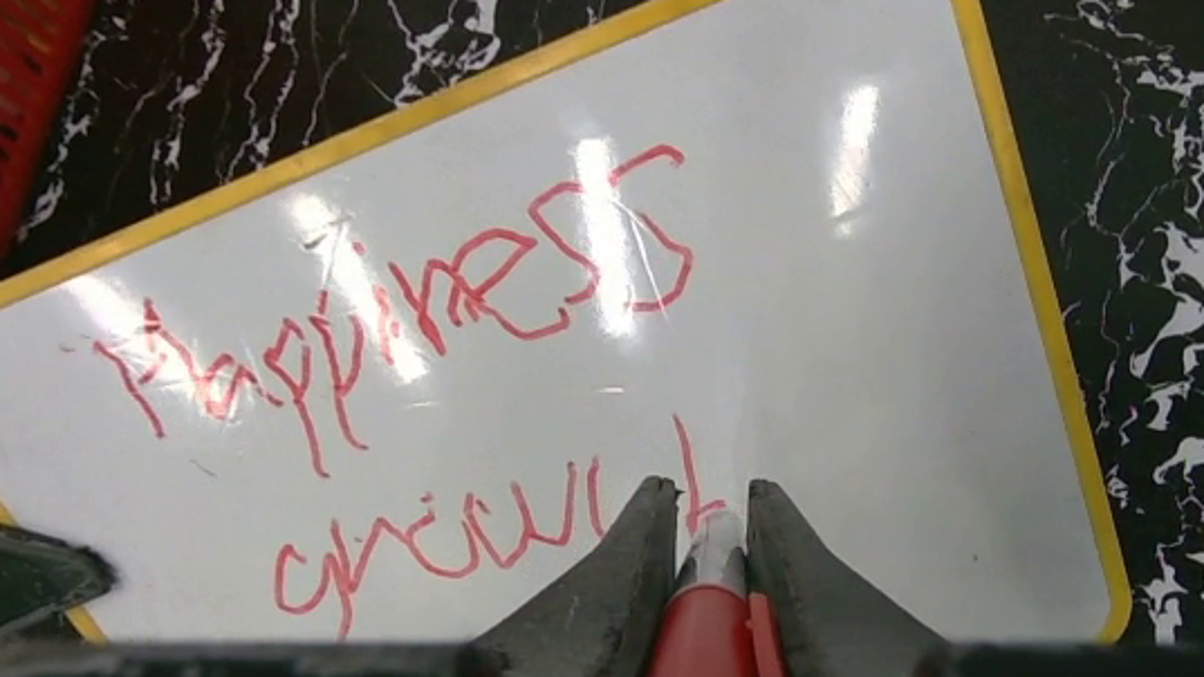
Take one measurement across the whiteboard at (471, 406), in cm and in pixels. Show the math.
True size ≈ 29.6 cm
Opposite edges: (21, 521), (1044, 260)
Apparent size = √((1044 - 21)² + (521 - 260)²) = 1056 px
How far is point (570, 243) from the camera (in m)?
0.217
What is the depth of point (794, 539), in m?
0.113
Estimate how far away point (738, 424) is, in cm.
23.7
